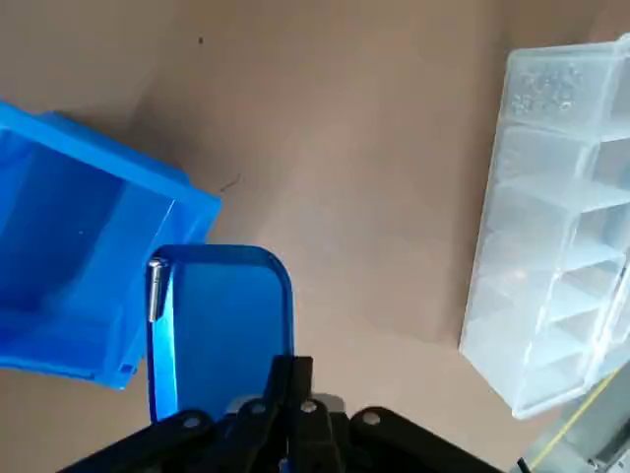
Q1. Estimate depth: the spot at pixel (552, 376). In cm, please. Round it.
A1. 42 centimetres.

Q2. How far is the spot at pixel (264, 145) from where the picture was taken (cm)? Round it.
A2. 29 centimetres.

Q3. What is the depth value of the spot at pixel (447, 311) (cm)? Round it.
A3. 44 centimetres.

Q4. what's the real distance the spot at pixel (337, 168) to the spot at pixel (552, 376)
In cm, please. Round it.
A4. 34 centimetres.

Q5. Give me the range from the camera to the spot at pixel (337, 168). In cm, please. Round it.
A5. 32 centimetres.

